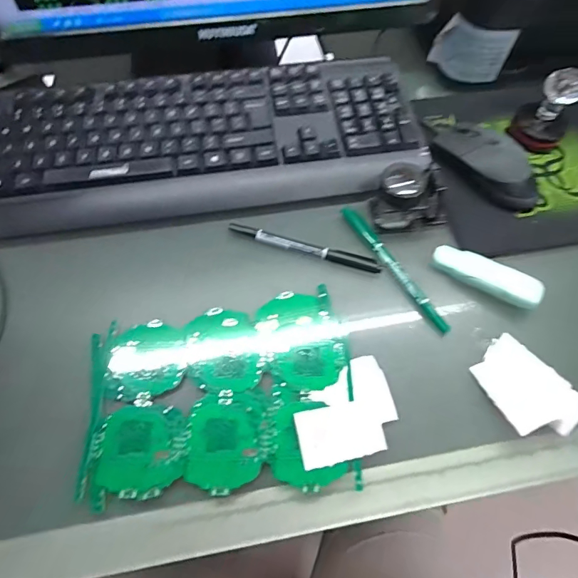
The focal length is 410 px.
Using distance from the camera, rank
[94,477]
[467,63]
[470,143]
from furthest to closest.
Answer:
1. [467,63]
2. [470,143]
3. [94,477]

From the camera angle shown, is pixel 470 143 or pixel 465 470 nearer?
pixel 465 470

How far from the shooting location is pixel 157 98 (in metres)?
0.389

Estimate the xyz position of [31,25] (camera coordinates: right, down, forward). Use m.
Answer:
(-0.238, -0.244, 0.359)

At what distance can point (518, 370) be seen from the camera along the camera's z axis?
12.43 inches

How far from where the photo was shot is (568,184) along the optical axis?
39.7 cm

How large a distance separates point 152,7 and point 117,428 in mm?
367

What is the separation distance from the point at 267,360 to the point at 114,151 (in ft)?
0.787

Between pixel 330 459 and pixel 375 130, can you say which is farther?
pixel 375 130

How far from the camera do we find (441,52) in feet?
1.420

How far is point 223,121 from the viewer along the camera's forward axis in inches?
15.04

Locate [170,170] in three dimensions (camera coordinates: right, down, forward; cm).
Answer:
(-10.8, -11.0, 36.7)

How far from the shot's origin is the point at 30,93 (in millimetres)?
389

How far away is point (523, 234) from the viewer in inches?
14.77

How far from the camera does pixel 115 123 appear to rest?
14.94 inches

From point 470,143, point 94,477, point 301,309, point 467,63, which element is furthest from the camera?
point 467,63

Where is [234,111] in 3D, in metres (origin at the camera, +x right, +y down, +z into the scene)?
(-0.053, -0.175, 0.384)

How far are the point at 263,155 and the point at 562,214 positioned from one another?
0.290 metres

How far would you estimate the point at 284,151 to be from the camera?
37.8cm

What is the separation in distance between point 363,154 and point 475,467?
0.277m

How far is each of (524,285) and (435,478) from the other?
0.164 metres

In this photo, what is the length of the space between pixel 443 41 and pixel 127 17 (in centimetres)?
33.3
